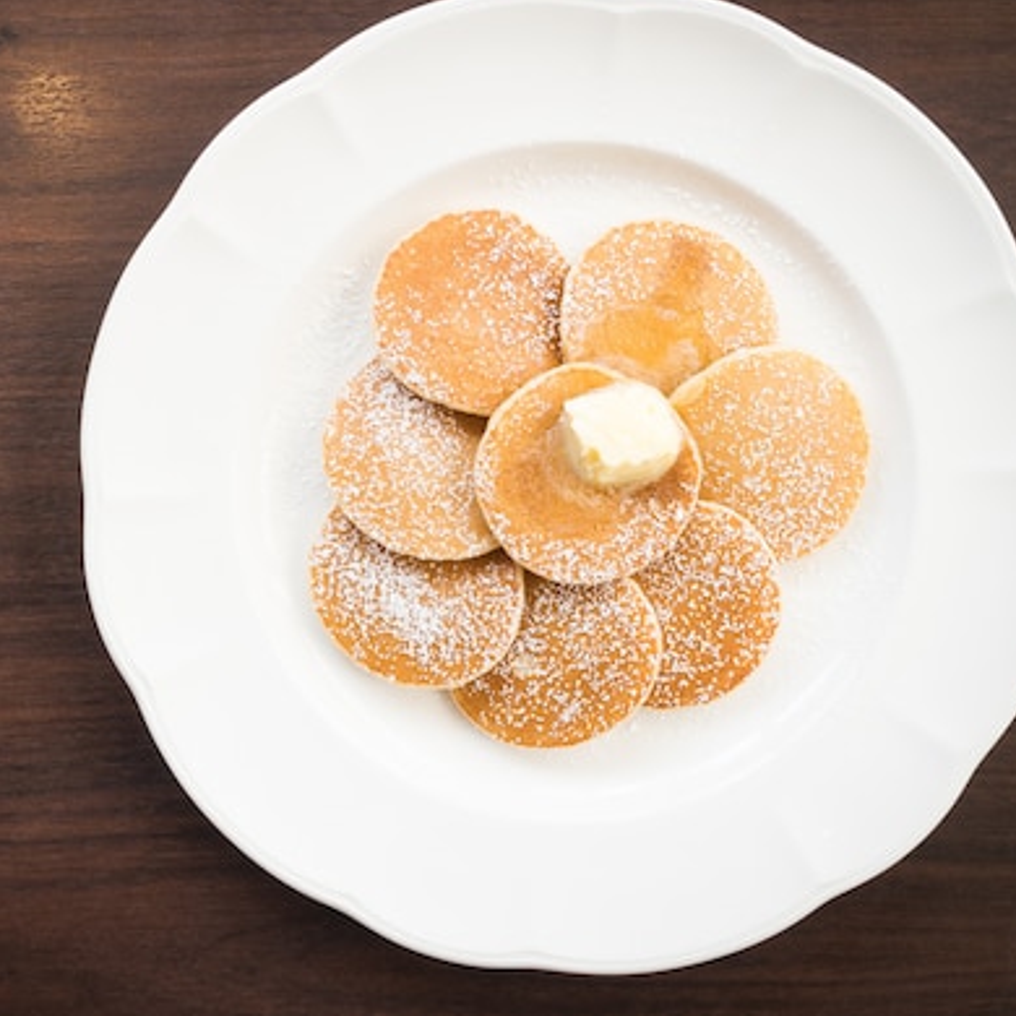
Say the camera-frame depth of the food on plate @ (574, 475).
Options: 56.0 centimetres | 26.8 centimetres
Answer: 56.0 centimetres
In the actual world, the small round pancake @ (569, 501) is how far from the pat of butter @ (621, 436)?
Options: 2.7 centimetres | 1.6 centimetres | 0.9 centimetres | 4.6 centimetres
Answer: 2.7 centimetres
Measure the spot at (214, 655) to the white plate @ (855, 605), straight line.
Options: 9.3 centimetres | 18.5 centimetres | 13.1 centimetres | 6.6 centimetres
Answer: 18.5 centimetres
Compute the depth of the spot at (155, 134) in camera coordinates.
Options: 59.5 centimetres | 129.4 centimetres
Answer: 59.5 centimetres
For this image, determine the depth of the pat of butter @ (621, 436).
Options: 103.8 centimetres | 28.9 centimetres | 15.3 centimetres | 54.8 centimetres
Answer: 54.8 centimetres
